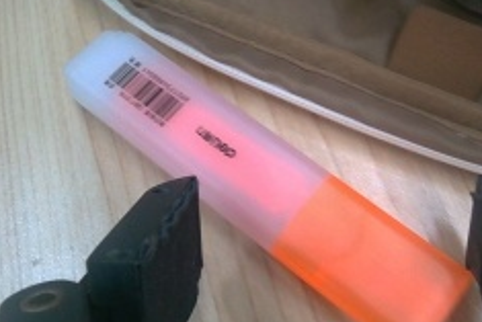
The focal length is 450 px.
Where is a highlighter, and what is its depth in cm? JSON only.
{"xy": [382, 275], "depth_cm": 9.8}
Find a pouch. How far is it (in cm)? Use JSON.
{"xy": [286, 9], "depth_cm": 13.9}
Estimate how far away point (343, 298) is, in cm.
9.8
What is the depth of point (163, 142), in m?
0.114
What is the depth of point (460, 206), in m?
0.119
